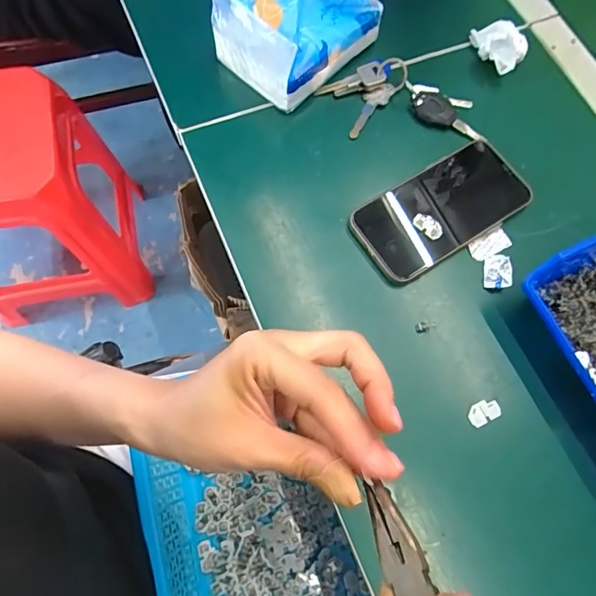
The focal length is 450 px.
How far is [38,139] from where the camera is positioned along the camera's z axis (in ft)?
2.524

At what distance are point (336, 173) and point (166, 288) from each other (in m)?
0.860

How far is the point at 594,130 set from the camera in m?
0.442

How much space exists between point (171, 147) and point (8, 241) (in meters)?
0.501

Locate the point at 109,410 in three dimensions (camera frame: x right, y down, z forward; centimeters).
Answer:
(-10.5, 6.3, 24.9)

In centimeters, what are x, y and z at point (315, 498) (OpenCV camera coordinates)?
(1.7, 19.7, 43.7)

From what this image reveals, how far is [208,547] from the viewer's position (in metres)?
0.424

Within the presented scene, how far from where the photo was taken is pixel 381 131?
1.422ft

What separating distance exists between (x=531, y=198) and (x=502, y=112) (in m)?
0.106

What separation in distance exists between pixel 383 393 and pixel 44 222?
77.1 cm

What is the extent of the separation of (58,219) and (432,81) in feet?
2.113

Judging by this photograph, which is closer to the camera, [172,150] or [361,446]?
[361,446]

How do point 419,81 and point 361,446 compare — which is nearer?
point 361,446

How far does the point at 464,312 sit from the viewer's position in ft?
1.239

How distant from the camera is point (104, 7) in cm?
78.3

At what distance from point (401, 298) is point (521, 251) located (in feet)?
0.397

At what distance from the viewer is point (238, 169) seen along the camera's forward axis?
41.6 cm

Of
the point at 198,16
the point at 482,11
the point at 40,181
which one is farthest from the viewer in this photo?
the point at 40,181

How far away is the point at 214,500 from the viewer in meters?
0.439

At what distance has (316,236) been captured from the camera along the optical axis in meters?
0.393

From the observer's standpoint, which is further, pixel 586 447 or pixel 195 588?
pixel 195 588

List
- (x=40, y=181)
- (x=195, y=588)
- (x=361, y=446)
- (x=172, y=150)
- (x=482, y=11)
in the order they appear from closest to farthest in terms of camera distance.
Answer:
(x=361, y=446)
(x=195, y=588)
(x=482, y=11)
(x=40, y=181)
(x=172, y=150)

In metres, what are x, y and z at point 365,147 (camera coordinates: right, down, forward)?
(0.064, -0.143, 0.424)
